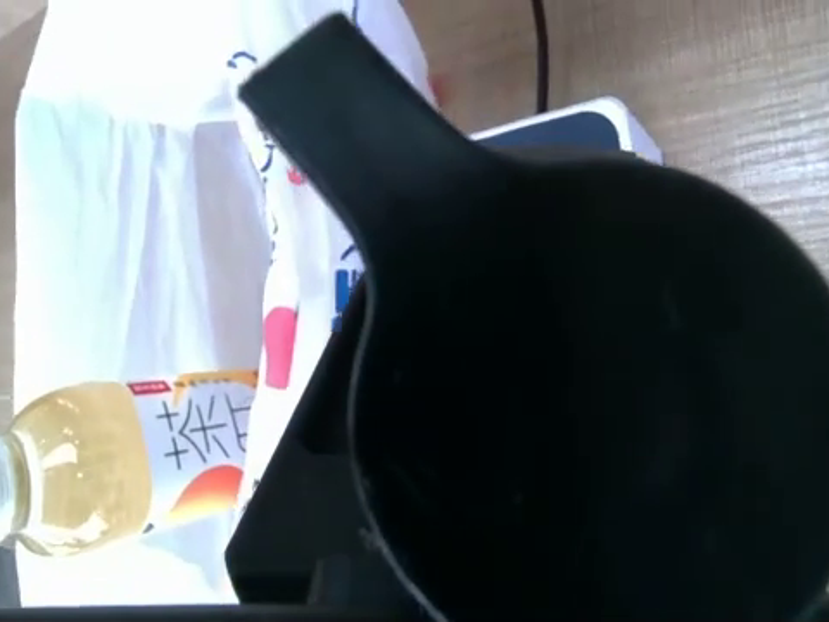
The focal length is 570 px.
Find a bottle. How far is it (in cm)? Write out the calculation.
Position in the image: (114, 460)
Opposite edges: (57, 391), (96, 546)
Size in the image = √((96 − 57)² + (546 − 391)²) = 160 px
True size ≈ 5.4 cm
Depth = focal length × true size / size in the image = 570 × 5.4 / 160 = 19.2 cm
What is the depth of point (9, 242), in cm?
50.2
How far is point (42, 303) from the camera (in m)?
0.252
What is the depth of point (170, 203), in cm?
30.1
